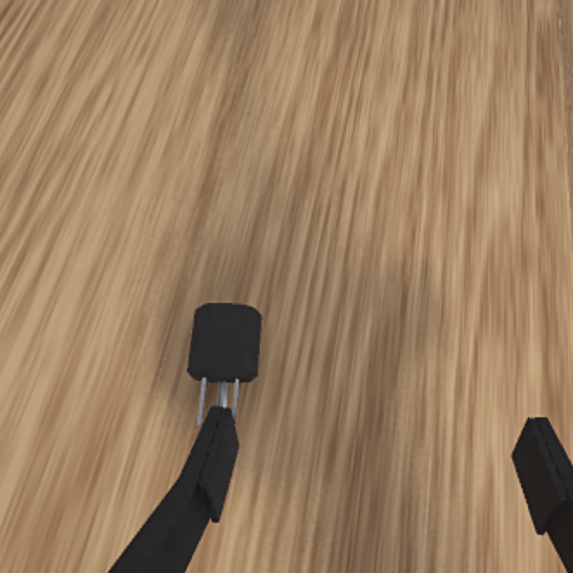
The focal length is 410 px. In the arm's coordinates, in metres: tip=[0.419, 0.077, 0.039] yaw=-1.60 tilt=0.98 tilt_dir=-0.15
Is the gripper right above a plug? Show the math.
Plug: at (224, 350)
Spot straight below the gripper: (345, 431)
Error right in the picture ~ -0.055 m
Error up in the picture ~ 0.028 m
Picture right, in the arm's axes = (cos(yaw), sin(yaw)) = (cos(-1.60), sin(-1.60)) = (-0.029, -1.000)
Picture up, in the arm's axes = (-sin(yaw), cos(yaw)) = (1.000, -0.029)
Move = error right * picture right + error up * picture up = -0.055 * (-0.029, -1.000) + 0.028 * (1.000, -0.029) = (0.030, 0.054) m
Target = tip + move = (0.419, 0.077) + (0.030, 0.054) = (0.449, 0.131) m
Distance to move = sqrt(0.030**2 + 0.054**2) = 0.062 m
Lined up (within 0.02 m)? 0.062 >= 0.02, so no
